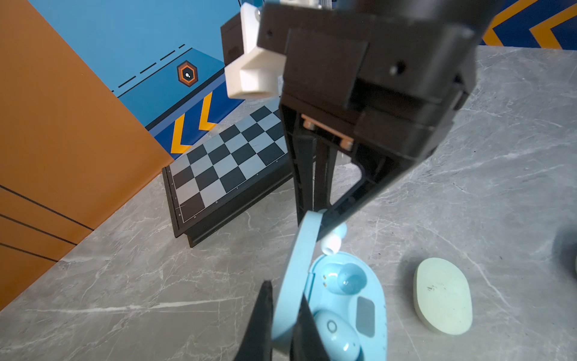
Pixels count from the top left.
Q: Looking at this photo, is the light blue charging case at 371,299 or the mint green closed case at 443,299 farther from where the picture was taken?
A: The mint green closed case
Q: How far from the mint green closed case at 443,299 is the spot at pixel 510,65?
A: 16.4 in
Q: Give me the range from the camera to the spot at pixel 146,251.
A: 12.9 in
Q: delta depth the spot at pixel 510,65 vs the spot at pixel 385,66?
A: 11.6 in
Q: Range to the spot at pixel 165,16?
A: 14.6 in
